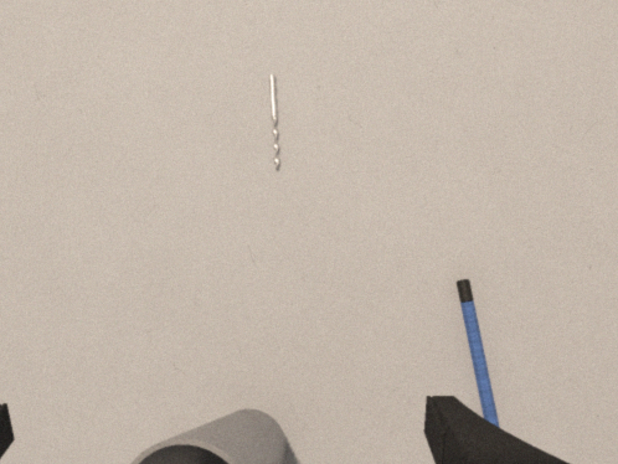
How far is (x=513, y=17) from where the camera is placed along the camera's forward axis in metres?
0.36

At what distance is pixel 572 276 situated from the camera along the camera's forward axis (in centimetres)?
34.0

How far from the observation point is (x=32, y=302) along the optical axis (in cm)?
40.3

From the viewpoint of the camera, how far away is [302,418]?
1.185ft

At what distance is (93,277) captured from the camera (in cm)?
39.6

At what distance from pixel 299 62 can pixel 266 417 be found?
0.777ft

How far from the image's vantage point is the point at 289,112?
38.0 cm

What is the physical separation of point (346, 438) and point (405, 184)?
169 mm

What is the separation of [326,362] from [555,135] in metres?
0.20

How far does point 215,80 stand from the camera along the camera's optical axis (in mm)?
392

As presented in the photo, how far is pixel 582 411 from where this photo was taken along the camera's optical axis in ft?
1.09

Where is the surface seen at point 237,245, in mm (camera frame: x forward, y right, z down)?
(379, -49, 9)

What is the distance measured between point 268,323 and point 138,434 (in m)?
0.12

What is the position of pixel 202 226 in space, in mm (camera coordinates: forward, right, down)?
(385, -73, -4)
